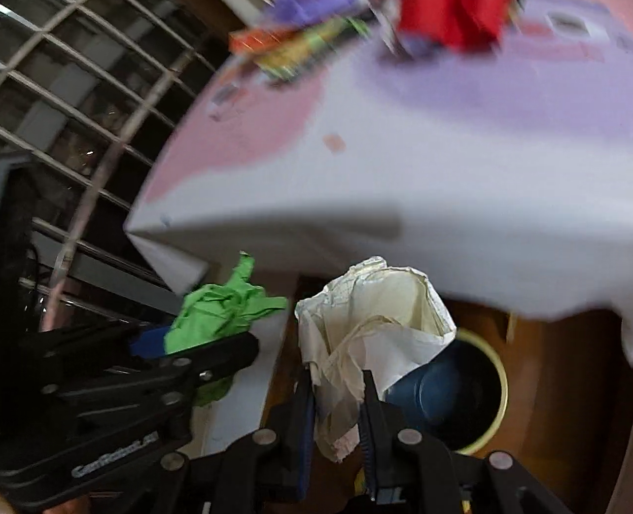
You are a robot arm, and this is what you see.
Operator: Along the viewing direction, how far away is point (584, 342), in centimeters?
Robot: About 49.1 cm
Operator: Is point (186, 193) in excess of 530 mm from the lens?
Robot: No
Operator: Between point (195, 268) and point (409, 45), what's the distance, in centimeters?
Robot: About 43.9 cm
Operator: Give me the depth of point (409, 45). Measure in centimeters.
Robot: About 19.3 cm
